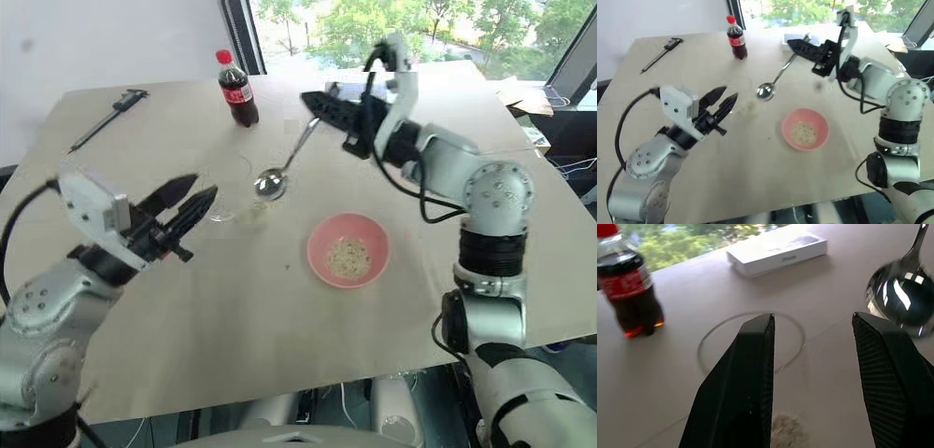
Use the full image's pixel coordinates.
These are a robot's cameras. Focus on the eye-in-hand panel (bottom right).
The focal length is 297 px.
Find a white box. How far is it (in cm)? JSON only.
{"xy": [777, 252], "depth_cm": 54.6}
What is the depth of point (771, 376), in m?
0.08
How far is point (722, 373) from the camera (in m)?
0.07
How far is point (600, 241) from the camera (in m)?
0.34
